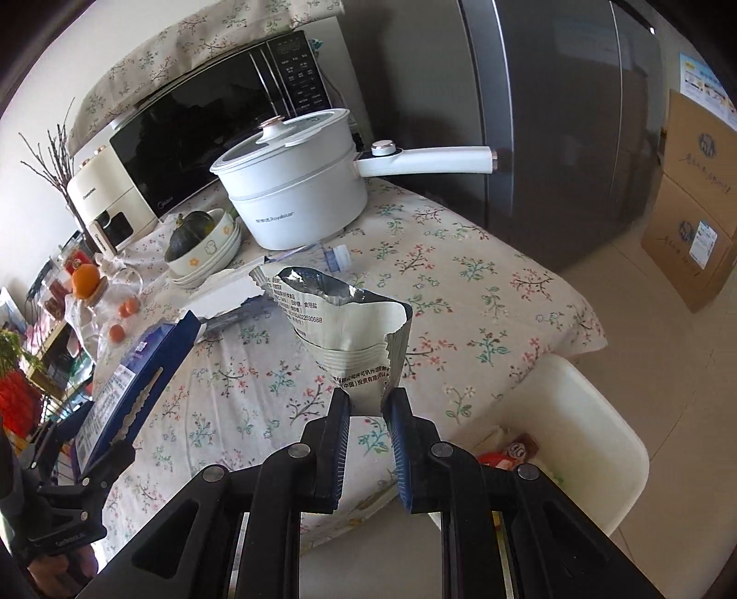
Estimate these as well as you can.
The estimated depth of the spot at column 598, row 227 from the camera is 55.9 centimeters.
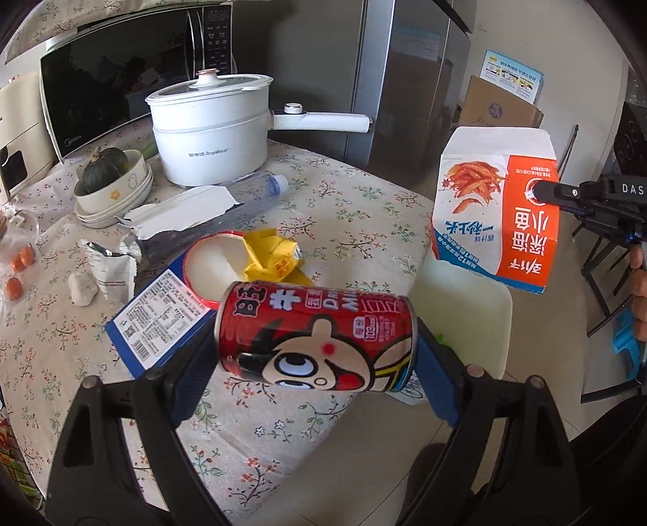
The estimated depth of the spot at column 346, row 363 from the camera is 9.4 centimeters.
